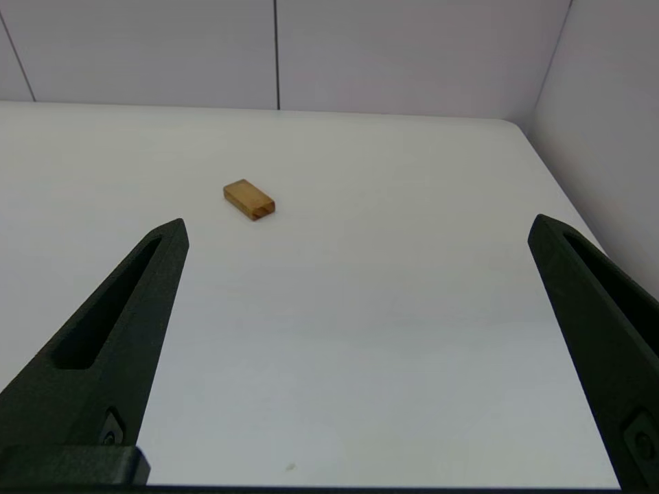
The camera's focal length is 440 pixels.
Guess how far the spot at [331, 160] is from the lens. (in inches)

Its depth is about 21.2 inches.

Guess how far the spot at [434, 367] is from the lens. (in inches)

Its depth is about 12.0 inches.

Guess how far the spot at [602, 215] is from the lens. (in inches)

Its depth is about 18.8 inches.

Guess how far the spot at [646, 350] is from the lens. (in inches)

Its depth is about 3.1 inches.

